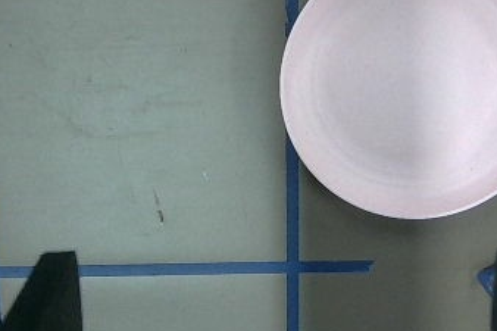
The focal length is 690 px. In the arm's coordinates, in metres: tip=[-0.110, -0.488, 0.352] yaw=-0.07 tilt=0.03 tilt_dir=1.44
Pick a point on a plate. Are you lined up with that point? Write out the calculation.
Plate: pixel (421, 80)
Going straight down, the gripper lands at: (261, 67)
Gap right in the picture ≈ 0.117 m
Gap up in the picture ≈ -0.010 m
Picture right, in the arm's axes = (cos(yaw), sin(yaw)) = (cos(-0.07), sin(-0.07)) = (0.998, -0.070)
Picture up, in the arm's axes = (-sin(yaw), cos(yaw)) = (0.070, 0.998)
Move = gap right * picture right + gap up * picture up = 0.117 * (0.998, -0.070) + (-0.010) * (0.070, 0.998) = (0.116, -0.018) m
New position = tip + move = (-0.110, -0.488) + (0.116, -0.018) = (0.006, -0.506) m
Distance to move = sqrt(0.116^2 + (-0.018)^2) = 0.117 m
Lined up (within 0.02 m)? 0.117 >= 0.02, so no
